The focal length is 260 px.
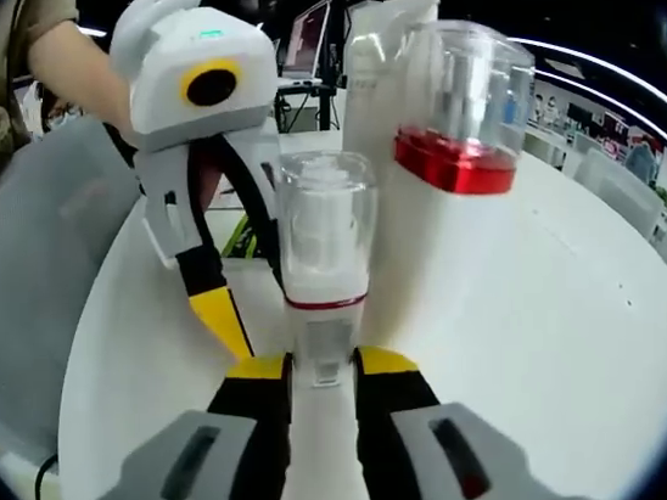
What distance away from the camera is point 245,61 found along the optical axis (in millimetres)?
79

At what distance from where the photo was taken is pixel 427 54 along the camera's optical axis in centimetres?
6.7

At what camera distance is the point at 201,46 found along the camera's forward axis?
6.4 centimetres

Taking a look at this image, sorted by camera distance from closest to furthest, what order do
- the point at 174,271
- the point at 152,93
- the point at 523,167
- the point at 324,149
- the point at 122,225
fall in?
the point at 152,93 < the point at 174,271 < the point at 122,225 < the point at 324,149 < the point at 523,167

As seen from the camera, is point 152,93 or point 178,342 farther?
point 178,342

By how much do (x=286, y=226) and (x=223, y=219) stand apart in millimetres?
224

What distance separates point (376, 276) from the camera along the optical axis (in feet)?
0.357

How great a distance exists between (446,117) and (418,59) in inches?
1.21

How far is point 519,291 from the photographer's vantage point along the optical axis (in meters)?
0.190

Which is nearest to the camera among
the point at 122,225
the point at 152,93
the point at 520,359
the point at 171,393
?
the point at 152,93

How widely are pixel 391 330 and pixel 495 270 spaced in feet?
0.556

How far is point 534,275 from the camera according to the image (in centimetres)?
20.7

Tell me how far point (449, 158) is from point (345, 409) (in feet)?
0.428

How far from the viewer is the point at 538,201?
358 mm

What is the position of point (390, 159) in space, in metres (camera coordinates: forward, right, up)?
(0.090, 0.021, 0.034)

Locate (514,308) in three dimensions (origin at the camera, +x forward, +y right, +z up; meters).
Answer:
(0.176, 0.156, -0.052)

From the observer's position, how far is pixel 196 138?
11.5 cm

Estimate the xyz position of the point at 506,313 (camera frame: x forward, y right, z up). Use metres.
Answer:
(0.173, 0.145, -0.054)

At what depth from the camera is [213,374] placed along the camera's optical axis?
0.430 feet

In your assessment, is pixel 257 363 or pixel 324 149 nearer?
pixel 257 363

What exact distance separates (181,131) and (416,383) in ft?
0.498

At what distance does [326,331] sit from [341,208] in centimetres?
4.8

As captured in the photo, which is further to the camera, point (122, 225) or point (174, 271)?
point (122, 225)
